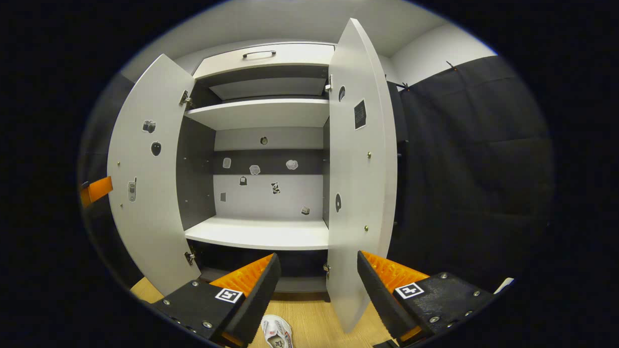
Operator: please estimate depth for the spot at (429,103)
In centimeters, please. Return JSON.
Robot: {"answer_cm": 69}
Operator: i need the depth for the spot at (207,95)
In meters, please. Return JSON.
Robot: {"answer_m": 0.46}
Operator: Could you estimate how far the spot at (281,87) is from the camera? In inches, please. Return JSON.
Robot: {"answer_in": 21}
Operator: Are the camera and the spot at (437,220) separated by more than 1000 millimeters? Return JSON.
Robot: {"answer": false}
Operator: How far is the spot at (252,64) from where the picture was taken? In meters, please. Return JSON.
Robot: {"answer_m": 0.37}
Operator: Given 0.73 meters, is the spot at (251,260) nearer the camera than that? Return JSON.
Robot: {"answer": true}
